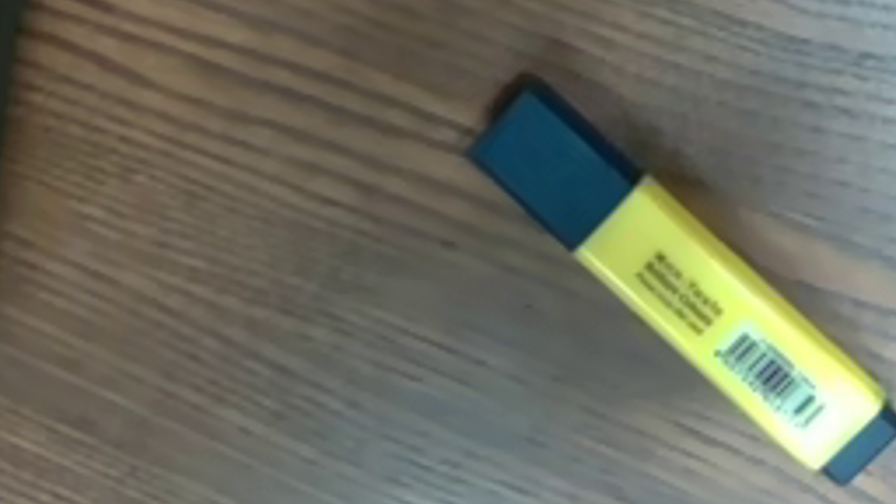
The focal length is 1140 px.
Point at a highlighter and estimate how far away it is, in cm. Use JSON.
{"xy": [554, 162], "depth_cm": 25.1}
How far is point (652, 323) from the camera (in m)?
0.255
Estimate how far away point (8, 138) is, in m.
0.279
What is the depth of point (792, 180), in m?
0.263
